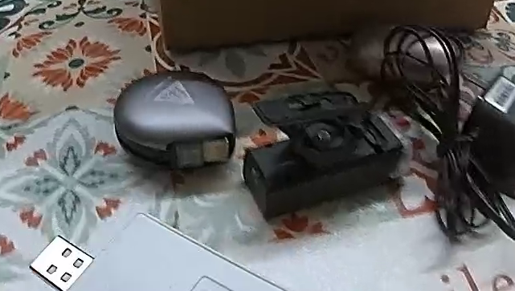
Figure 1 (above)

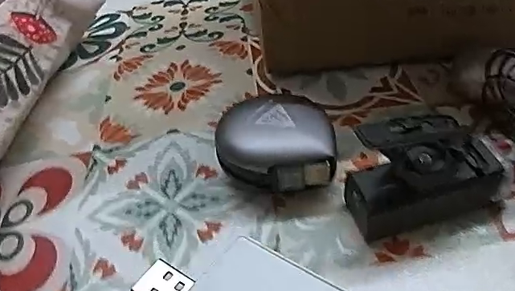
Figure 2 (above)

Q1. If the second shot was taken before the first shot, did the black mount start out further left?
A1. no

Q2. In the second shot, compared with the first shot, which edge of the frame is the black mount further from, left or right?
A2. left

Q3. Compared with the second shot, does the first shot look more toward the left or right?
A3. right

